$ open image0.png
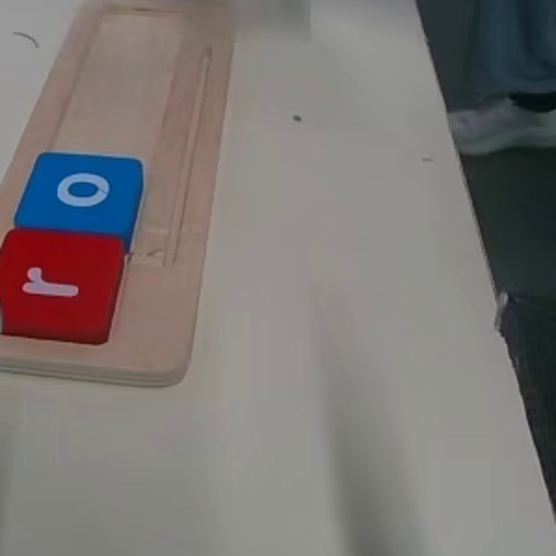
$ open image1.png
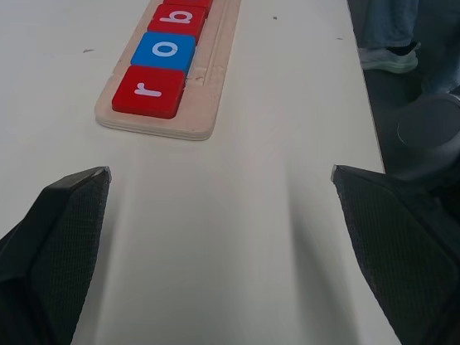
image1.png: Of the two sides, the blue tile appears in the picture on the left.
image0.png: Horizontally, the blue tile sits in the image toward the left.
